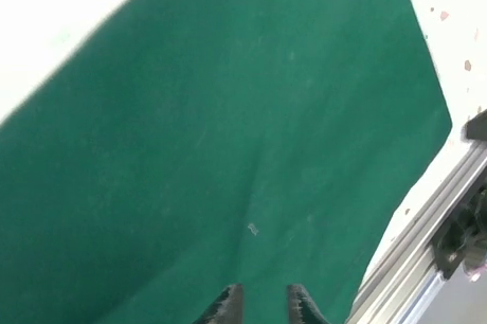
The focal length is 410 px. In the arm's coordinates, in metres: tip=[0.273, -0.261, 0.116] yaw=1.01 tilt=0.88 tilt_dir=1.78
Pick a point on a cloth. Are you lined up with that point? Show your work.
Cloth: pixel (209, 122)
Spot straight below the gripper: (143, 224)
Gap right in the picture ~ 0.043 m
Gap up in the picture ~ 0.054 m
Picture right, in the arm's axes = (cos(yaw), sin(yaw)) = (cos(1.01), sin(1.01)) = (0.532, 0.847)
Picture up, in the arm's axes = (-sin(yaw), cos(yaw)) = (-0.847, 0.532)
Move = gap right * picture right + gap up * picture up = 0.043 * (0.532, 0.847) + 0.054 * (-0.847, 0.532) = (-0.023, 0.065) m
Target = tip + move = (0.273, -0.261) + (-0.023, 0.065) = (0.250, -0.196) m
Length of the move = sqrt((-0.023)**2 + 0.065**2) = 0.069 m
Lined up (within 0.02 m)? 0.069 >= 0.02, so no
